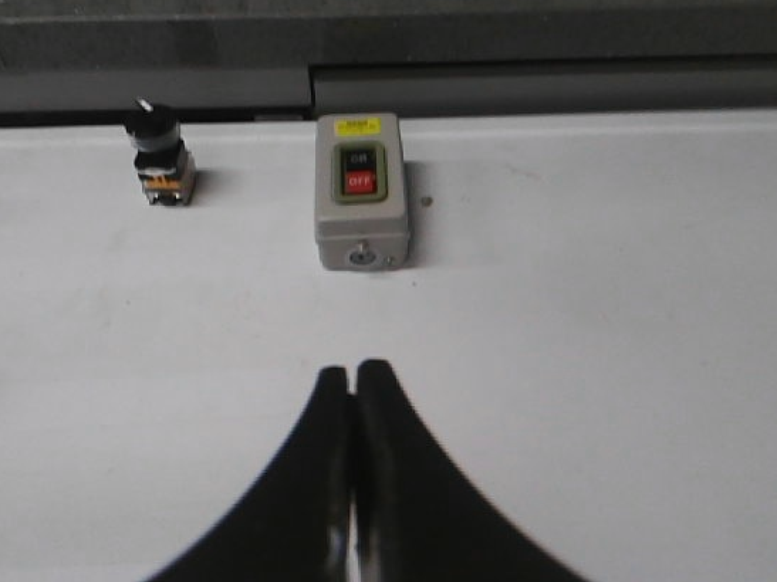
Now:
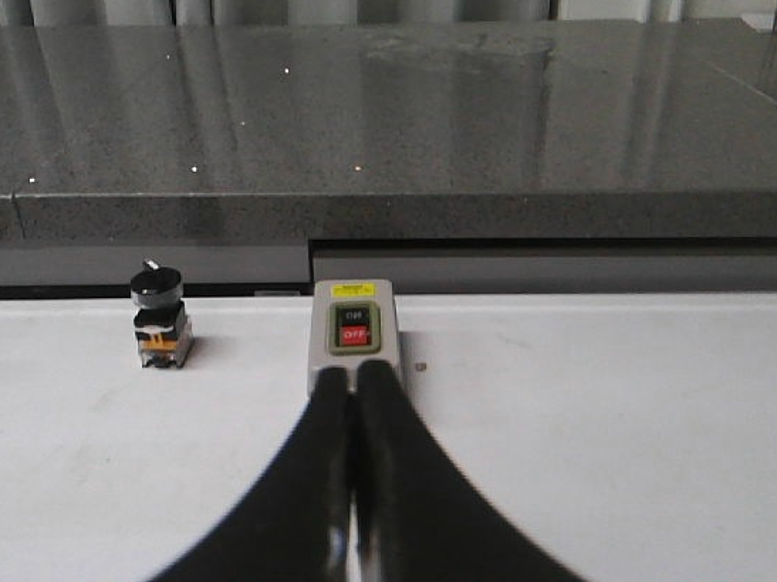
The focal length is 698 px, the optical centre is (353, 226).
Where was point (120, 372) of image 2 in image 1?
[128, 210]
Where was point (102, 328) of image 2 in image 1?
[103, 159]
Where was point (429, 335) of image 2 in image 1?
[436, 166]
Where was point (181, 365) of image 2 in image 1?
[187, 202]
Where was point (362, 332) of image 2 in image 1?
[368, 178]
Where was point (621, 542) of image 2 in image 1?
[611, 378]
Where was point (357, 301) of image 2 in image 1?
[362, 141]
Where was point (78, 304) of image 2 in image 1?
[74, 132]
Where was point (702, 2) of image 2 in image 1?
out of view
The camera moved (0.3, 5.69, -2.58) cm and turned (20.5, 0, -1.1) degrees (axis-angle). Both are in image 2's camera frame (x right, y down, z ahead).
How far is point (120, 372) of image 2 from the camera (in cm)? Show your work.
In image 1: (128, 210)
Lens distortion: small
Corrected for the turn = (128, 210) rotated by (-20.5, 0, 1.1) degrees = (113, 464)
Disparity in y = 464 - 372 = 92 px
Pixels from centre = 464 - 226 = 238 px
Depth = (focal length * move down - pixels from centre * move ahead) / disparity = (698 * 5.69 - 238 * (-2.58)) / 92 = (3971.62 - (-614.04)) / 92 = 4585.66 / 92 = 49.8 cm
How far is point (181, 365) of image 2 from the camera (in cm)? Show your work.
In image 1: (187, 202)
Lens distortion: small
Corrected for the turn = (187, 202) rotated by (-20.5, 0, 1.1) degrees = (176, 456)
Disparity in y = 456 - 365 = 91 px
Pixels from centre = 456 - 226 = 230 px
Depth = (focal length * move down - pixels from centre * move ahead) / disparity = (698 * 5.69 - 230 * (-2.58)) / 91 = (3971.62 - (-593.4)) / 91 = 4565.02 / 91 = 50.2 cm
